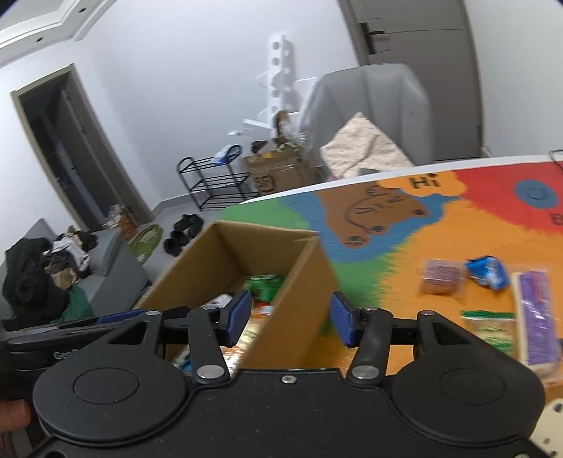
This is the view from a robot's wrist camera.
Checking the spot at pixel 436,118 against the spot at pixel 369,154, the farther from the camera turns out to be the spot at pixel 436,118.
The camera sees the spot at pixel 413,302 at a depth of 26.2 cm.
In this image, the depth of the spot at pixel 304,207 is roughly 49.2 cm.
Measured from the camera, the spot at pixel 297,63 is 158.1 cm away.
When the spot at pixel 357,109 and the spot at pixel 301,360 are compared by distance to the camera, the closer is the spot at pixel 301,360.
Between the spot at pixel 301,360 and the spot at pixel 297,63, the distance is 186.5 cm.
